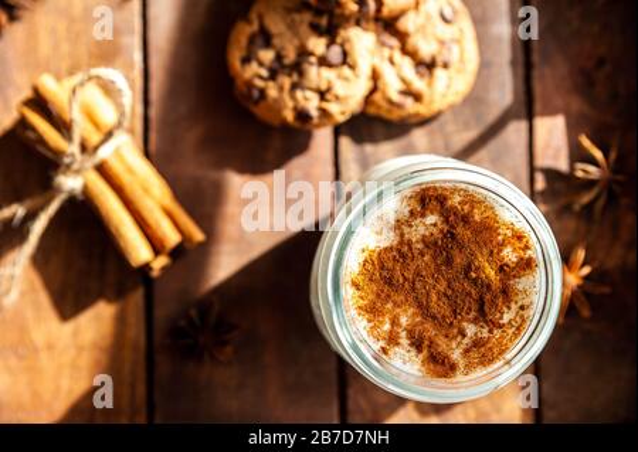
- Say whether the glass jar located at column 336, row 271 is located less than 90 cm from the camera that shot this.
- yes
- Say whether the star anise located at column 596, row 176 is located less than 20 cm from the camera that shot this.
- no
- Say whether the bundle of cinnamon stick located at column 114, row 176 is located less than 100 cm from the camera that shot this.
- yes
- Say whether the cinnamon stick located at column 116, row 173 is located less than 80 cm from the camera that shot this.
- yes
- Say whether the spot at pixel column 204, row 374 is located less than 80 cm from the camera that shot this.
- yes
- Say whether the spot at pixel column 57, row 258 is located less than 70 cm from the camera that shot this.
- yes
